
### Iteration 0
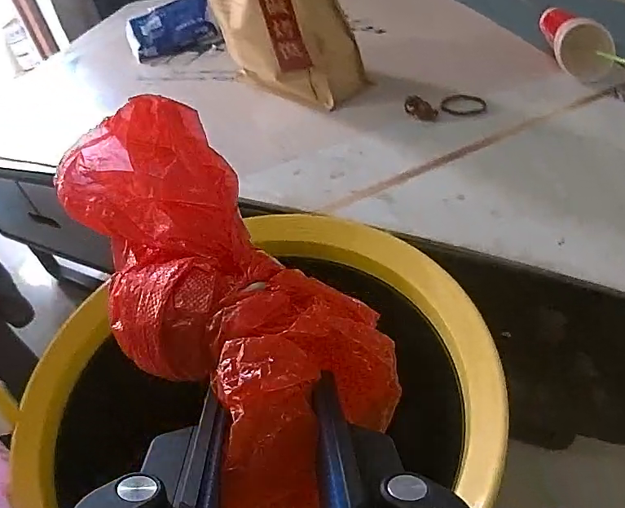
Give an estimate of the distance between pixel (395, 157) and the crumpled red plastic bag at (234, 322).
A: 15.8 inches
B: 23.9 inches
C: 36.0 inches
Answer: A
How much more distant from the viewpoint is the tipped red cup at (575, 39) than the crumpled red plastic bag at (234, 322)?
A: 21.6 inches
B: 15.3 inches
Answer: B
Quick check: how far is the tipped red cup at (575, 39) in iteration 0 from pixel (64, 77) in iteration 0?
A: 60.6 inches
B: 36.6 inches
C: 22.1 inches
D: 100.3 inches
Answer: B

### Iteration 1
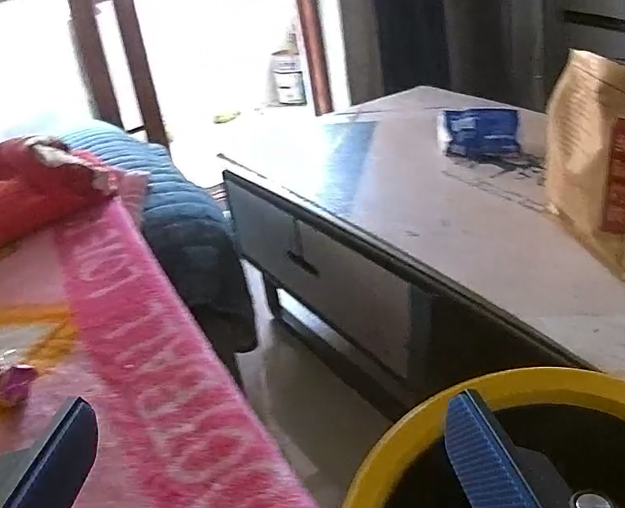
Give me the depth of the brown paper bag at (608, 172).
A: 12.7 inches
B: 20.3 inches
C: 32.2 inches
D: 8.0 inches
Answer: B
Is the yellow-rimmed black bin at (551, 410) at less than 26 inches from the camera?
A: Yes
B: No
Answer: A
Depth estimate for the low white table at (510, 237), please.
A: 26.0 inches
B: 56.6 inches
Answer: A
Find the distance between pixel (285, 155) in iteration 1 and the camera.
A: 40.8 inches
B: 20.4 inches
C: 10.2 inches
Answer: A
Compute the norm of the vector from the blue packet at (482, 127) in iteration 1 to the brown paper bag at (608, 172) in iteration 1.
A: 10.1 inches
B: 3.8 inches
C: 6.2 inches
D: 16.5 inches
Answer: D
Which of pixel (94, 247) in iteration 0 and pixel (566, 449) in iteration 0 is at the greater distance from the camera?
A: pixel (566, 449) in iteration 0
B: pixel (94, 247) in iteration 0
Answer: B
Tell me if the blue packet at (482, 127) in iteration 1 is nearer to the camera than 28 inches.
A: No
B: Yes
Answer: A
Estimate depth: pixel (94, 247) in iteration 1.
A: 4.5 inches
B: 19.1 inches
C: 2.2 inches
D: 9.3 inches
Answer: B
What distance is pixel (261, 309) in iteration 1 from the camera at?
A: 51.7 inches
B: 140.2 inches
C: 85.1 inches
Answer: A
